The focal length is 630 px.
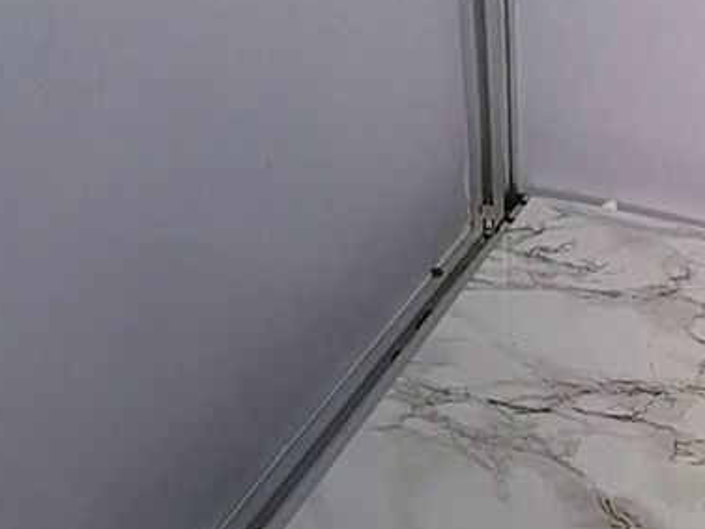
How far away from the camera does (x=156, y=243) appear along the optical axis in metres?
0.243

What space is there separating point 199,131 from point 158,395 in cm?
11.0

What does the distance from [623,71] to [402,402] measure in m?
0.287

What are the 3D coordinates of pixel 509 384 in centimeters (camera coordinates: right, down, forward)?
(7.6, 5.8, 29.6)

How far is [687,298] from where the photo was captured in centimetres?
32.8

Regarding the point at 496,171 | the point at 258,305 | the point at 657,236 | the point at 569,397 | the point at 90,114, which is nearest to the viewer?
the point at 90,114

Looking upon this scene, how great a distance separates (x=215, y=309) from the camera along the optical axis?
27.7cm

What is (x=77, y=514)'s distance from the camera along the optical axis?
220 mm

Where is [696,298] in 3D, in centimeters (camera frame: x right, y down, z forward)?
(19.8, 1.6, 32.7)

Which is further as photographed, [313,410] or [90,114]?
[313,410]

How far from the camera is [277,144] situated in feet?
0.971

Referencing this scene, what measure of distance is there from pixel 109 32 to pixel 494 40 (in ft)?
1.007

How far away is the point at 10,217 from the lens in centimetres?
18.7

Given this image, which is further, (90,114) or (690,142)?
(690,142)

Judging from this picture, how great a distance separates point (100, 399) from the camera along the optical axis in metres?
0.228

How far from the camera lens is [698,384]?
0.894 ft

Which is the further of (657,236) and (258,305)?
(657,236)

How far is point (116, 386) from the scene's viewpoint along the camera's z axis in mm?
235

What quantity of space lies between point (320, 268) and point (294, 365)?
0.178 feet

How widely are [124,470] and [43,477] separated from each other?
4.0 cm

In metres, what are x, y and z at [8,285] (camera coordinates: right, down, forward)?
(-0.114, 0.004, 0.189)

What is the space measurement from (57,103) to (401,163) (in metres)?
0.242

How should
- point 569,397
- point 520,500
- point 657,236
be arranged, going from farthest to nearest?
point 657,236, point 569,397, point 520,500
